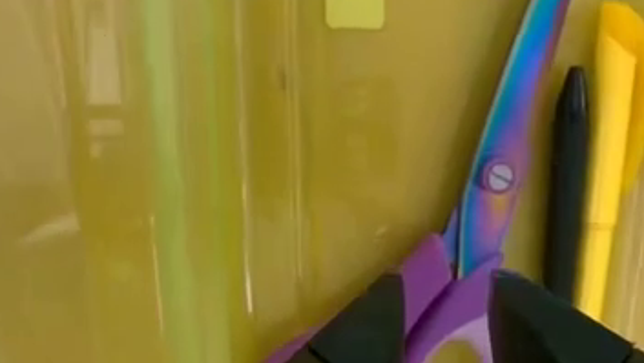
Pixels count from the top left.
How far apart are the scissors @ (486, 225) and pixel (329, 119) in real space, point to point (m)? It comes to 0.053 meters.
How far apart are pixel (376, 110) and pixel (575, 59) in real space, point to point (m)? It comes to 0.061 meters.
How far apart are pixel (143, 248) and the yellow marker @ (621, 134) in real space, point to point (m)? It comes to 0.137 meters.
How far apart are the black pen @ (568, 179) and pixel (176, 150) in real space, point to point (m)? It comes to 0.111 meters.
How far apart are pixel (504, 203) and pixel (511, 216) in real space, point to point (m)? It comes to 0.008 meters.
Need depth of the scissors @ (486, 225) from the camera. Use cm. I'd estimate 16.4 centimeters.
